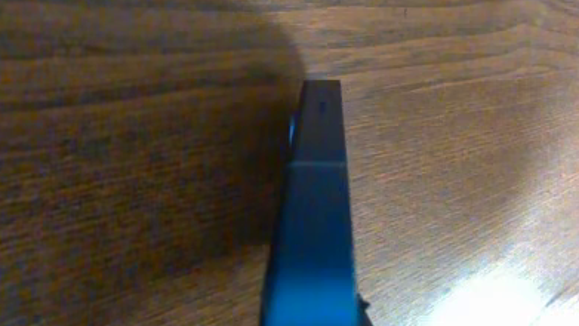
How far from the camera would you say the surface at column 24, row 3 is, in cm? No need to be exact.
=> 7 cm
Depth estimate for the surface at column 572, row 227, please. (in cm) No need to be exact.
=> 24 cm
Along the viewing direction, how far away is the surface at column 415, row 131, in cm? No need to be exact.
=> 13 cm
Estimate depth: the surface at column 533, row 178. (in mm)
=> 194 mm
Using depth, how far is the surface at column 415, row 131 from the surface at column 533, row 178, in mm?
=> 92 mm
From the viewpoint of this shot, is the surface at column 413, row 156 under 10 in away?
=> yes
